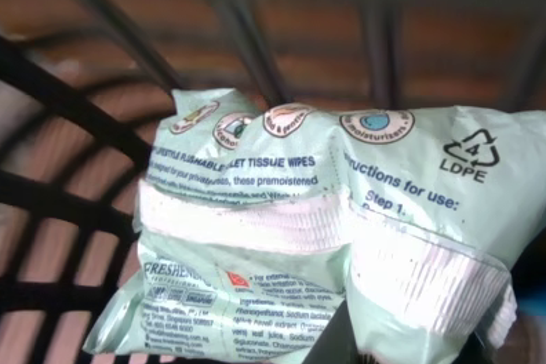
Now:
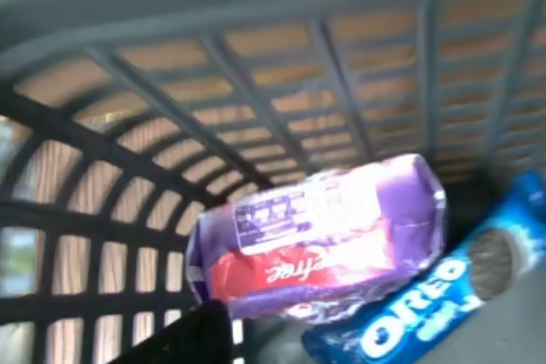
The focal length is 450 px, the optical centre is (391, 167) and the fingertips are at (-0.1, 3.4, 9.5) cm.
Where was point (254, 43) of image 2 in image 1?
[287, 23]
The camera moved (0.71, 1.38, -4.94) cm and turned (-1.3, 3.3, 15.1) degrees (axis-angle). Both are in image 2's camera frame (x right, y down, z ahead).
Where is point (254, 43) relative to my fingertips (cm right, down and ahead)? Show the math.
Match in image 1: (287, 23)
Lens distortion: small
Without the rotation = (287, 23) rotated by (1.3, -3.3, -15.1) degrees = (222, 46)
Parallax in x = 222 - 254 = -32 px
Pixels from centre = 222 - 391 = -169 px
Depth = (focal length × move right - pixels from centre × move ahead) / parallax = (450 × 0.71 - (-169) × (-4.94)) / (-32) = (319.5 - 834.86) / (-32) = -515.36 / (-32) = 16.1 cm
Right of the camera = (x - centre x) × depth / focal length = (254 - 391) × 16.1 / 450 = -4.9 cm
Down from the camera = (y - centre y) × depth / focal length = (43 - 167) × 16.1 / 450 = -4.4 cm
From the fingertips = (right, down, depth) - fingertips = (-4.9, -4.4, 16.1) - (-0.1, 3.4, 9.5) = (-4.8, -7.8, 6.6) cm
Would closing now pinch that exact spot? no
